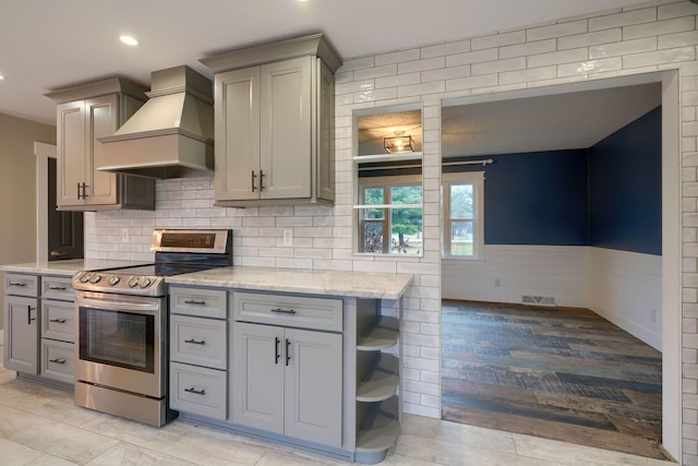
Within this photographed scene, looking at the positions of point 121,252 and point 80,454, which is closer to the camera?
point 80,454

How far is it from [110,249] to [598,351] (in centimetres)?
494

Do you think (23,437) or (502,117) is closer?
(23,437)

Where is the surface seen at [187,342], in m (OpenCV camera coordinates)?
(-0.98, 0.66, 1.98)

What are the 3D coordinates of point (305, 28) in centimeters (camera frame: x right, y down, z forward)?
(-26, -125, 200)

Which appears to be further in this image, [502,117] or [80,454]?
[502,117]

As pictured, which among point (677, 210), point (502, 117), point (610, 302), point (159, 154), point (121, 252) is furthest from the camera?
point (610, 302)

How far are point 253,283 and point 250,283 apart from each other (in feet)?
0.06

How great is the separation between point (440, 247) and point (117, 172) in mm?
2526

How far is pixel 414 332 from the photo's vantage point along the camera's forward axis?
2.19m

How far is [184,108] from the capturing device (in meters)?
2.34

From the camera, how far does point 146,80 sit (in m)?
2.67

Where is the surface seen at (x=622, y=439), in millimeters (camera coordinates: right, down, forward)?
(1606, 1212, 1913)

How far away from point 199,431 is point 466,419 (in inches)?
66.2

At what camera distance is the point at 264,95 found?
2.17 meters

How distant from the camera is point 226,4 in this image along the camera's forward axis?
178 centimetres

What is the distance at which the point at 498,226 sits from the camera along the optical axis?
539 cm

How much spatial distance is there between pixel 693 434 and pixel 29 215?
5.81 meters

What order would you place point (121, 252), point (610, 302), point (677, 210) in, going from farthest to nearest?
point (610, 302) > point (121, 252) > point (677, 210)

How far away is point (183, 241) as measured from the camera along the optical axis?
8.84ft

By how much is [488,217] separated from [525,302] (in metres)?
1.48

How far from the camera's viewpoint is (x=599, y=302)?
4.66 m

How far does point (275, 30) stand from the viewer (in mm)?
2008
